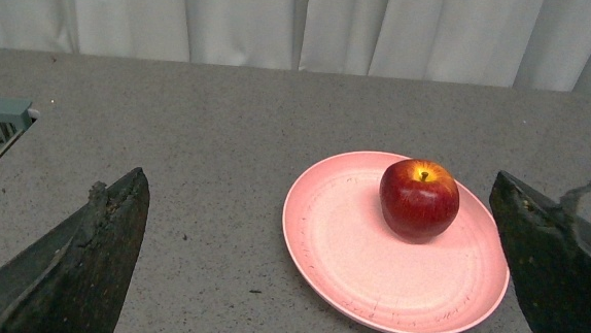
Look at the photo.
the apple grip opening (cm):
8
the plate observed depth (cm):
39
